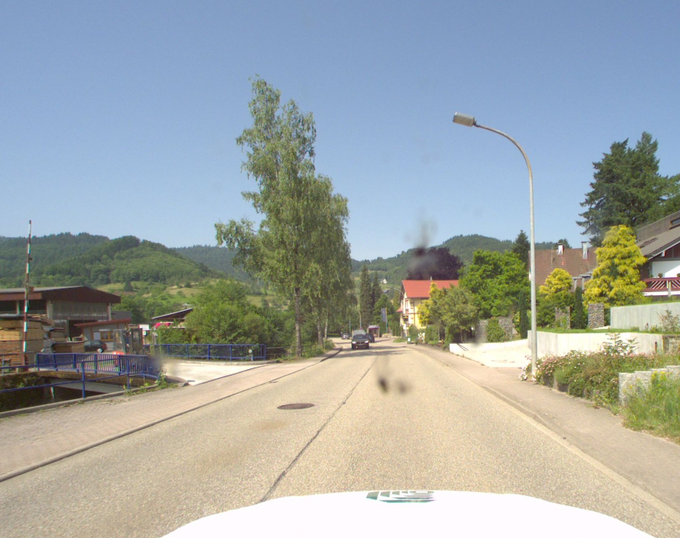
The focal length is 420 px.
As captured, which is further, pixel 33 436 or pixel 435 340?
pixel 435 340

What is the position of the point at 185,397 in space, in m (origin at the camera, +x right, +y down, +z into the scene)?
(-4.17, 3.50, 11.66)

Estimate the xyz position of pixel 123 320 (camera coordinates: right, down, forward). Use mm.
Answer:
(-24359, 6089, 50989)

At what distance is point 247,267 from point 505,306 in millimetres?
22178

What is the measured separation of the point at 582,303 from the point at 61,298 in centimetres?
7619

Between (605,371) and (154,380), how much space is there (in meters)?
15.0

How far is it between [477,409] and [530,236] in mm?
5947

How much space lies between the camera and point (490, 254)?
3879 centimetres

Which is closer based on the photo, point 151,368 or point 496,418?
point 496,418

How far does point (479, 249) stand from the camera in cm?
3852

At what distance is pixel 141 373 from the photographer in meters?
16.8

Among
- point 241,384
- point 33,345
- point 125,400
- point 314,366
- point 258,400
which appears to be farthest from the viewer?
point 33,345

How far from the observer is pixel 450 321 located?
28.3 m

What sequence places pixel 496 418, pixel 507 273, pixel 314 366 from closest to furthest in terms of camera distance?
1. pixel 496 418
2. pixel 314 366
3. pixel 507 273

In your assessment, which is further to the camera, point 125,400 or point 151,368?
point 151,368

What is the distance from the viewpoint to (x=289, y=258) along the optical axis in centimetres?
2790

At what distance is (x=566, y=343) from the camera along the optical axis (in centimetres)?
1810

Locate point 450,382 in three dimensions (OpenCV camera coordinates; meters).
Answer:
(3.47, 3.49, 12.34)

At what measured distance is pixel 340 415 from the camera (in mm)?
7628

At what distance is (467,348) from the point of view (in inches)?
1088

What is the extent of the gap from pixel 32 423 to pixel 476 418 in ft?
29.6

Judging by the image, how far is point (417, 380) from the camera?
1315 cm

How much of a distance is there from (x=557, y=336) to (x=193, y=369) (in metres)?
18.2
